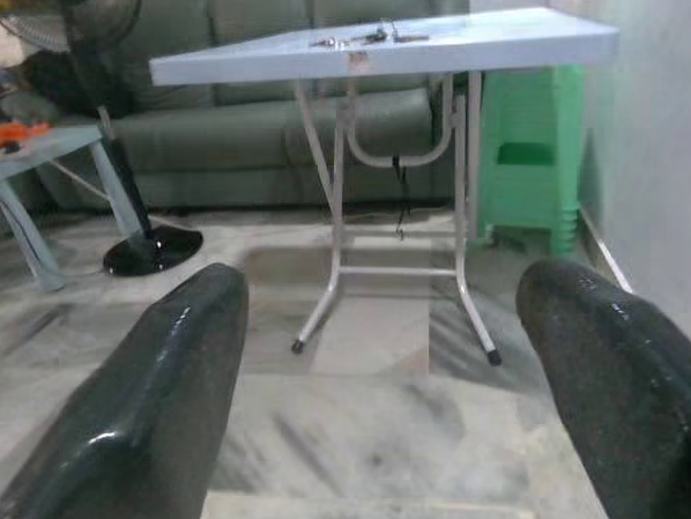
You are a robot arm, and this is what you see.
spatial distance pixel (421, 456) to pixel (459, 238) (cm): 54.6
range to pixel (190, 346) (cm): 7.0
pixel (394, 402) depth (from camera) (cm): 103.6
